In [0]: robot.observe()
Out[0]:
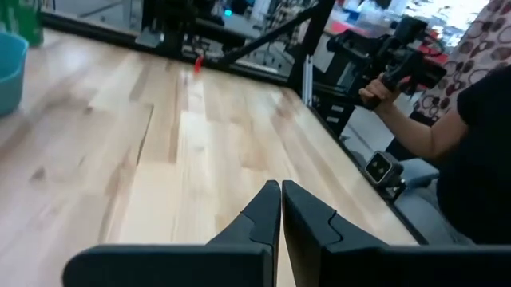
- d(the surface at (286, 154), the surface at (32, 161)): 31.2 cm
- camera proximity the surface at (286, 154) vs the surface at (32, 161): The surface at (32, 161)
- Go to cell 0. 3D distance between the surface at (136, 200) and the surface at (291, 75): 60.8 cm
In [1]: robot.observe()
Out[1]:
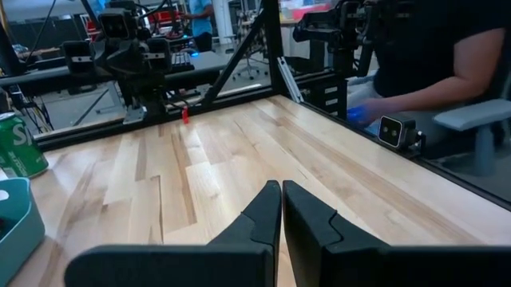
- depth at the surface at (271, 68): 73.7 cm
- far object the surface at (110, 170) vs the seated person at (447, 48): The seated person at (447, 48)
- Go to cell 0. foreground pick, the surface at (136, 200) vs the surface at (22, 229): The surface at (22, 229)
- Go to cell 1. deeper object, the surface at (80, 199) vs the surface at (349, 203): The surface at (80, 199)
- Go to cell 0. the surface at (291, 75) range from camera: 75.8 cm
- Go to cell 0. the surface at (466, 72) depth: 226.8 cm
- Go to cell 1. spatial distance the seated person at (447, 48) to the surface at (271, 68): 44.2 cm
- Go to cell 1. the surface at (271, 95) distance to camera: 72.9 cm
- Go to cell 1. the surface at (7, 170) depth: 48.3 cm
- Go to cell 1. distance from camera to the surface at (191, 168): 43.5 cm
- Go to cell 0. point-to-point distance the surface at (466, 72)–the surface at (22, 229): 299.0 cm
